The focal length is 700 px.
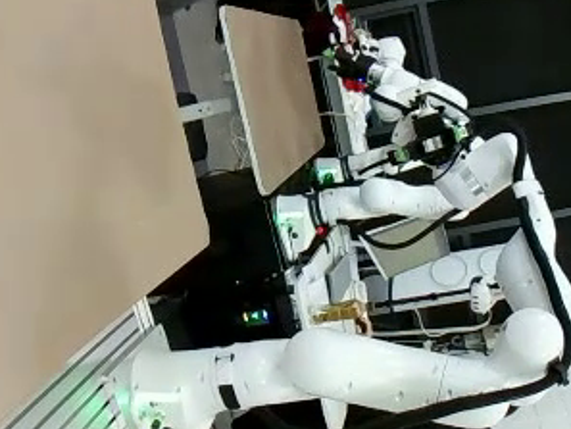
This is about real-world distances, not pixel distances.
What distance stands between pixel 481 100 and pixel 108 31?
4117 mm

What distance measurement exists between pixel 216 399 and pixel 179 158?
42.1 cm

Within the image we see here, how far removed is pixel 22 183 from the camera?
0.759 m

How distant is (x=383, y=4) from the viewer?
15.523ft

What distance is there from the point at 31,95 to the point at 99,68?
197 millimetres

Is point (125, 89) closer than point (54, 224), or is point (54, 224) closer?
point (54, 224)

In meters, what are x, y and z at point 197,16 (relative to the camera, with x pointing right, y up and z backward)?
(-0.542, 1.159, -3.986)

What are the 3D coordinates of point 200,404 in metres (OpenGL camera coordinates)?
(-0.146, -0.311, -1.124)

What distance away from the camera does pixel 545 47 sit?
180.69 inches

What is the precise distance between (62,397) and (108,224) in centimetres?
26.2

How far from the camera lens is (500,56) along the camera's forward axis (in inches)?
183.97

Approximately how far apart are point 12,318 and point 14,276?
0.151 feet

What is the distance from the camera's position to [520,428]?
13.564 ft

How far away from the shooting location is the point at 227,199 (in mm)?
2415

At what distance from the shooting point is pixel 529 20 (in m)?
4.567

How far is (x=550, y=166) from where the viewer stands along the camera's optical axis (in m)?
4.779

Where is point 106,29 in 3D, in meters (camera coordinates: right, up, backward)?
(-0.280, 0.283, -1.031)

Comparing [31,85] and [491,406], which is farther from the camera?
[491,406]

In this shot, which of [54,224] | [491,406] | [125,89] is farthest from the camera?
[491,406]

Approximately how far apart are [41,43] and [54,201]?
0.666 feet

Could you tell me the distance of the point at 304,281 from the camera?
2.308m

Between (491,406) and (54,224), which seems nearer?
(54,224)

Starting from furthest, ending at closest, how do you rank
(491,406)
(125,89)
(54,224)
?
1. (491,406)
2. (125,89)
3. (54,224)
